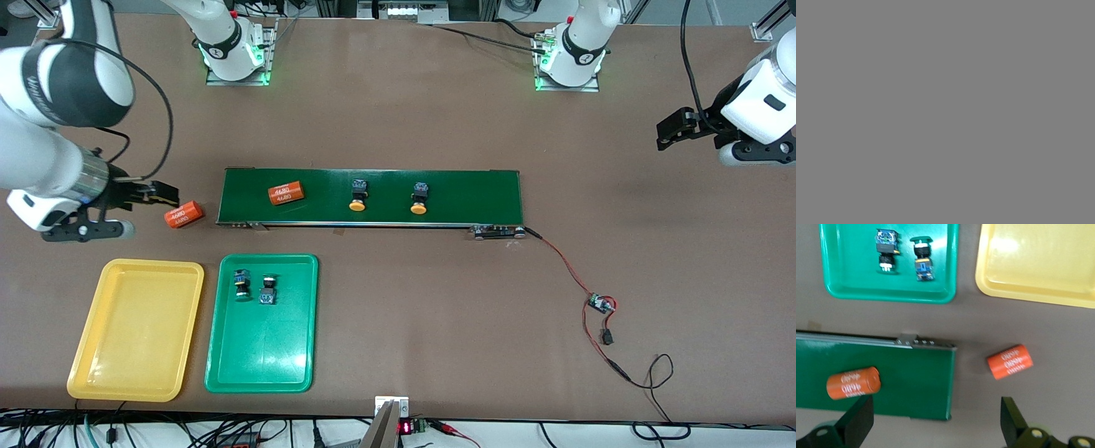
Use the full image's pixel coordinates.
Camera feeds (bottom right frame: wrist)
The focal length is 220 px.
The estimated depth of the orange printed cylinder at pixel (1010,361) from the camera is 433 mm.
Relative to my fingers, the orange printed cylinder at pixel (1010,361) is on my right.
